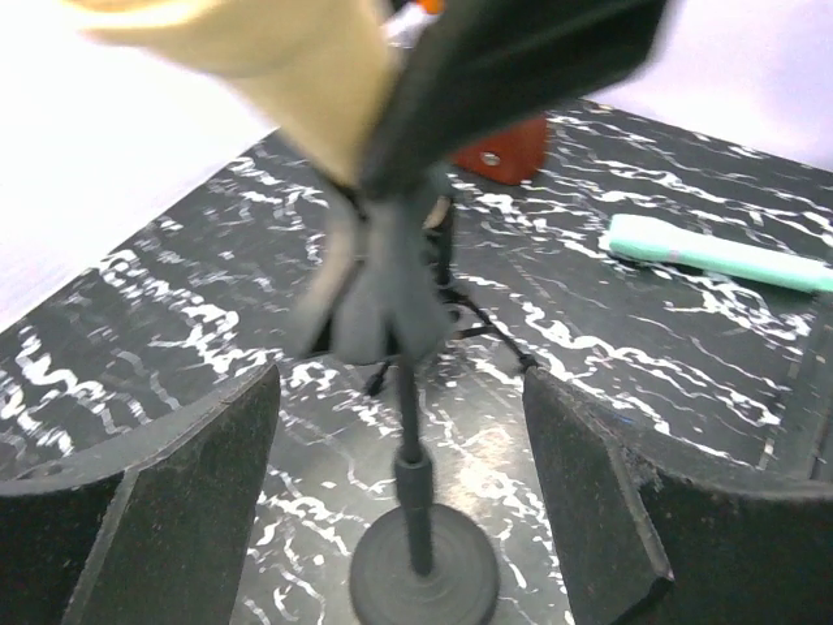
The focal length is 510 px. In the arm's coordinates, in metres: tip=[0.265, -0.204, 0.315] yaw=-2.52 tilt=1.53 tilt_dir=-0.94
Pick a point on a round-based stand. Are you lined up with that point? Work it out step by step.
Round-based stand: at (458, 593)
Where the gripper would land if lowered vertically: (427, 575)
Gap right in the image ~ 0.023 m
Gap up in the image ~ -0.008 m
Image right, in the arm's axes = (cos(yaw), sin(yaw)) = (cos(-2.52), sin(-2.52)) = (-0.813, -0.582)
Image up, in the arm's axes = (-sin(yaw), cos(yaw)) = (0.582, -0.813)
Move = gap right * image right + gap up * image up = 0.023 * (-0.813, -0.582) + (-0.008) * (0.582, -0.813) = (-0.023, -0.007) m
Target = tip + move = (0.265, -0.204) + (-0.023, -0.007) = (0.242, -0.211) m
Distance to move = sqrt((-0.023)**2 + (-0.007)**2) = 0.024 m
Lined up (within 0.02 m)? 0.024 >= 0.02, so no
